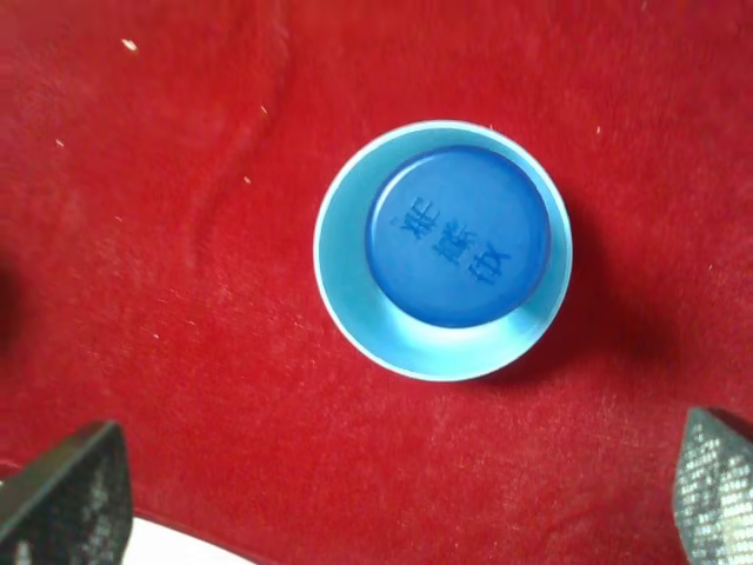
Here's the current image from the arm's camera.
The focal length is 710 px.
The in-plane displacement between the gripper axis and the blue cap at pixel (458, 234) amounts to 1.8 cm right and 1.5 cm up.
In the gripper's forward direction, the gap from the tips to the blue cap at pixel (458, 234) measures 8.0 cm.
